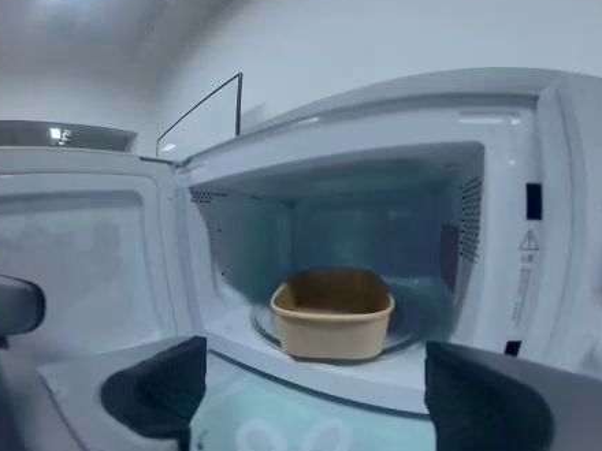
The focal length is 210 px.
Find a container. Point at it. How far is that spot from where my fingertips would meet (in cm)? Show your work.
Where the fingertips would meet: pixel (296, 337), depth ≈ 10.7 cm
Container: pixel (329, 330), depth ≈ 16.0 cm
Ahead = object depth - fingertip depth = 16.0 - 10.7 = 5.3 cm
Right of the fingertips ≈ 2.3 cm
Down from the fingertips ≈ 2.0 cm
Distance = sqrt(ahead^2 + right^2 + down^2) = sqrt(5.3^2 + 2.3^2 + 2.0^2) = 6.1 cm
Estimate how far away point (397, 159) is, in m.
0.140
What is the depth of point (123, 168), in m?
0.158
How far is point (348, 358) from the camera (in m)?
0.167
